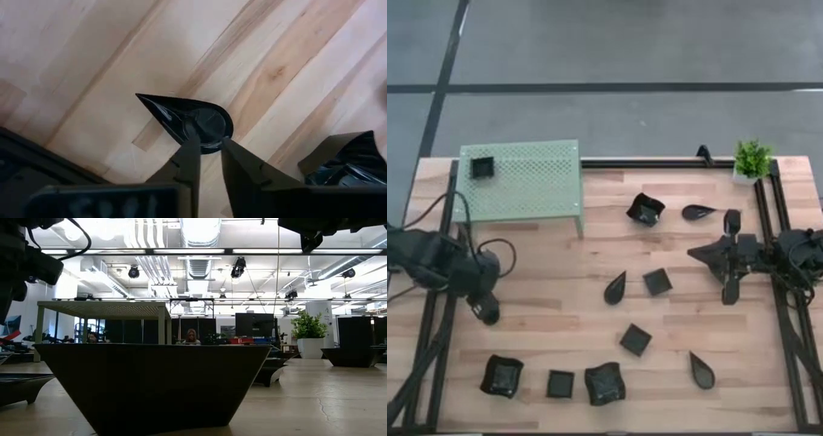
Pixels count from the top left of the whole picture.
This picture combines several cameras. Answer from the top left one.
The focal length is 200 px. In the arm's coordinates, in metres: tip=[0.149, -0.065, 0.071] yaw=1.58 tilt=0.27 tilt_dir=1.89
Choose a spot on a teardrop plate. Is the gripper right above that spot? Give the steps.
Teardrop plate: at (180, 115)
Spot straight below the gripper: (188, 113)
Error right in the picture ≈ -0.006 m
Error up in the picture ≈ -0.001 m
Picture right, in the arm's axes = (cos(yaw), sin(yaw)) = (cos(1.58), sin(1.58)) = (-0.009, 1.000)
Picture up, in the arm's axes = (-sin(yaw), cos(yaw)) = (-1.000, -0.009)
Move = error right × picture right + error up × picture up = -0.006 × (-0.009, 1.000) + (-0.001) × (-1.000, -0.009) = (0.001, -0.006) m
Target = tip + move = (0.149, -0.065) + (0.001, -0.006) = (0.150, -0.071) m
Length of the move = √(0.001² + (-0.006)²) = 0.006 m
Lined up (within 0.02 m)? 0.006 < 0.02, so yes
